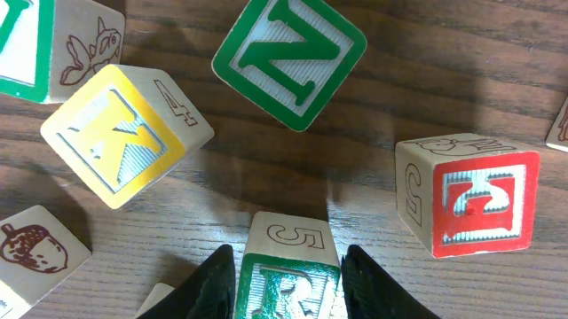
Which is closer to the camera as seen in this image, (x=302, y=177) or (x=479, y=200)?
(x=479, y=200)

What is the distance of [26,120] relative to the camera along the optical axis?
0.354 feet

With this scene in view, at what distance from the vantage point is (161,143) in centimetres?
7.8

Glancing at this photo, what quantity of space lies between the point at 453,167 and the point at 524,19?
2.48 inches

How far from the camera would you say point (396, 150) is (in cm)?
10.6

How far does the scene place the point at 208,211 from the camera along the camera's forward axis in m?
0.115

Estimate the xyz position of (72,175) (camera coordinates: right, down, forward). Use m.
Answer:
(-0.084, 0.006, 0.113)

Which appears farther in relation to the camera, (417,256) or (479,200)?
(417,256)

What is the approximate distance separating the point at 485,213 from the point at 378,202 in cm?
3.8

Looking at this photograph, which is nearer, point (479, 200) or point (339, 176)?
point (479, 200)

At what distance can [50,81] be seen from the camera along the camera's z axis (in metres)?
0.075

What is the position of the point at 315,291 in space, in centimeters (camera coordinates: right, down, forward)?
(0.9, 3.9, 8.6)

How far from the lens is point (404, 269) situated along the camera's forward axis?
120 millimetres

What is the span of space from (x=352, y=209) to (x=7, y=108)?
13.6 cm

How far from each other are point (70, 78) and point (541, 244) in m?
0.178

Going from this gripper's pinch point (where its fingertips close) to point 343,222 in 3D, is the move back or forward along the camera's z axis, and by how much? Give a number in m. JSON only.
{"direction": "forward", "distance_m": 0.020}

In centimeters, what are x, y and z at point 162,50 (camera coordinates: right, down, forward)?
(-4.3, -3.8, 10.1)

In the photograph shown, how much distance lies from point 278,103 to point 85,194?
9.3 centimetres

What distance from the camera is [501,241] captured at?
0.083m

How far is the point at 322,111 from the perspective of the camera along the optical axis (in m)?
0.105

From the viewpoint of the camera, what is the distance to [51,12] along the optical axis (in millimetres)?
71

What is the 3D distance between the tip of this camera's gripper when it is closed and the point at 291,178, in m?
0.031

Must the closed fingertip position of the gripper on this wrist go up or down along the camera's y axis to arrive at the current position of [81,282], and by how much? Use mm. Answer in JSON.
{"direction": "down", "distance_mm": 20}

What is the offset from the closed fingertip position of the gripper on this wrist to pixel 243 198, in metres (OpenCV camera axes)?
(-0.016, -0.019, 0.018)

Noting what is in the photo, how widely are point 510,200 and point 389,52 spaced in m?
0.059
